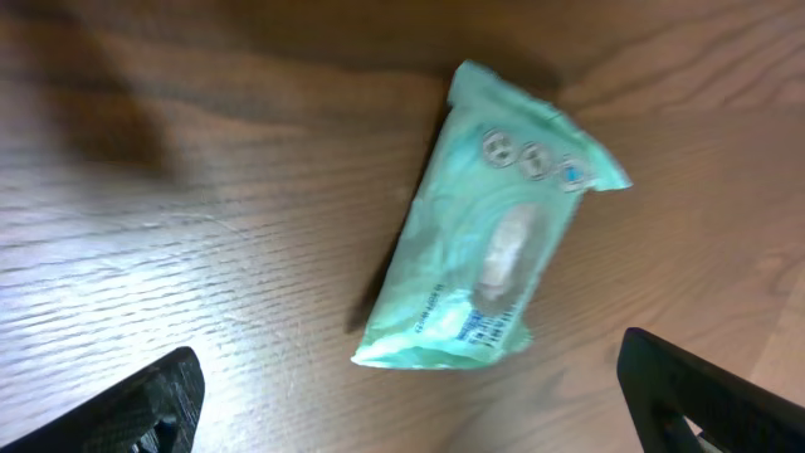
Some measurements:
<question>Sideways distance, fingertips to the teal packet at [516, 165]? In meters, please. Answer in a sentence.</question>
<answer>The side-to-side move that centers the gripper on the teal packet at [516, 165] is 0.044m to the right.</answer>
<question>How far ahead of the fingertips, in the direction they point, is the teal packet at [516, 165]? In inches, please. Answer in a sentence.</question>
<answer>The gripper's remaining advance to be level with the teal packet at [516, 165] is 3.1in.</answer>
